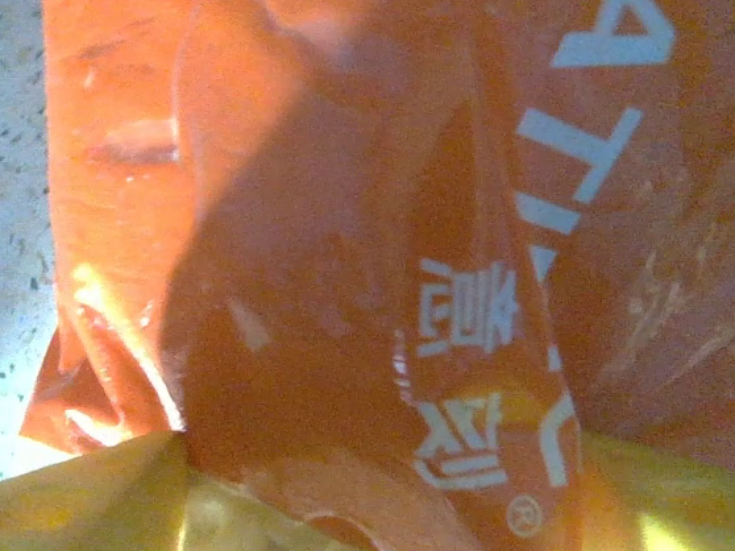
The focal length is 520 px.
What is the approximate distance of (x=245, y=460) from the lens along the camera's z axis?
8.2 cm

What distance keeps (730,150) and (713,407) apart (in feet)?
0.131

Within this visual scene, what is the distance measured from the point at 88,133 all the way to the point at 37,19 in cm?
7.6

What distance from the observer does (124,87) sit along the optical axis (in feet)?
0.245

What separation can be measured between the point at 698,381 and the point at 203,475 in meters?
0.081

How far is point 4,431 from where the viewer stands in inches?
4.78

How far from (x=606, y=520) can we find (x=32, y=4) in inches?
6.53

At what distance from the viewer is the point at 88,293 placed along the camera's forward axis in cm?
8.3

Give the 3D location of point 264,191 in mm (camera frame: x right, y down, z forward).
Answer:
(-14, -11, 70)

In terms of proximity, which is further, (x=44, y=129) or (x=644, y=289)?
(x=44, y=129)

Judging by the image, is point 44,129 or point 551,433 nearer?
point 551,433

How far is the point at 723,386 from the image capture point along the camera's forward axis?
81 millimetres

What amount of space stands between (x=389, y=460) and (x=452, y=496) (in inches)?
0.41

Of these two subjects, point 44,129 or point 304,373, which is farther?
point 44,129

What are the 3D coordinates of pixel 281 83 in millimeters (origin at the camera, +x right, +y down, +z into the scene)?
(-11, -25, 68)

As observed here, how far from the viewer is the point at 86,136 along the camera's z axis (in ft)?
0.255

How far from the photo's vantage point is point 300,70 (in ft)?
0.220

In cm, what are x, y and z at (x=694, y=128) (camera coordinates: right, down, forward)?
(4.5, -2.0, 7.1)

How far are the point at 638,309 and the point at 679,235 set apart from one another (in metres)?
0.012

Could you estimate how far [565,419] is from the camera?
0.238ft

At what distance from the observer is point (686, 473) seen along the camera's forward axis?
7.3 cm
